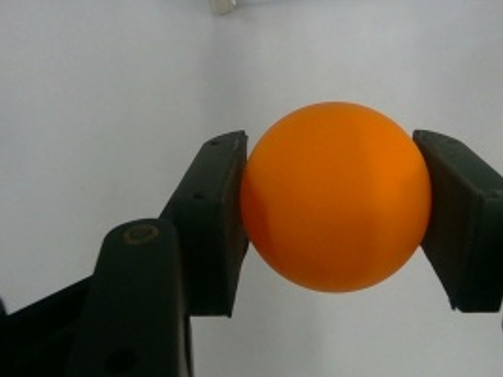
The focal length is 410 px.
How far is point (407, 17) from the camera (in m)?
0.234
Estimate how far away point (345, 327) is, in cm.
24.0
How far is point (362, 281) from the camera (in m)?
0.089
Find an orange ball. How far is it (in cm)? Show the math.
Position in the image: (336, 189)
Endpoints: (269, 130), (402, 263)
Size in the image = sqrt((402 - 269)^2 + (263 - 130)^2) = 188 px
Physical size: about 4.2 cm
Depth = focal length * physical size / size in the image = 410 * 4.2 / 188 = 9.2 cm
